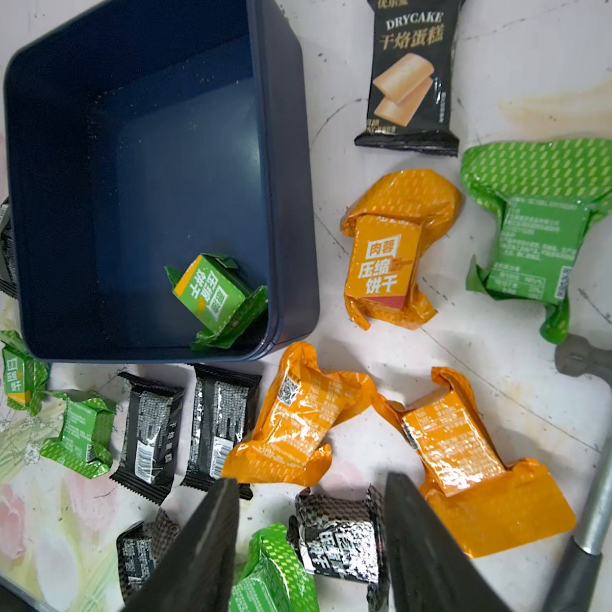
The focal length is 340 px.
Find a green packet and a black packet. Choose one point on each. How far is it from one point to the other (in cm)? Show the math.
Green packet: pixel (549, 187), depth ≈ 15.9 cm
Black packet: pixel (412, 24), depth ≈ 17.1 cm
Offset across the image ≈ 10.0 cm
Depth offset = 17.1 - 15.9 = 1.2 cm
Total distance = √(offset across the image² + depth offset²) = √(10.0² + 1.2²) = 10.1 cm
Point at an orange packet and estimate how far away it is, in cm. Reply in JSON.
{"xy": [310, 400], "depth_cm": 18.3}
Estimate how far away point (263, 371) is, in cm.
22.4
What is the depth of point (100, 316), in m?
0.274
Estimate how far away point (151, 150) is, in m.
0.249
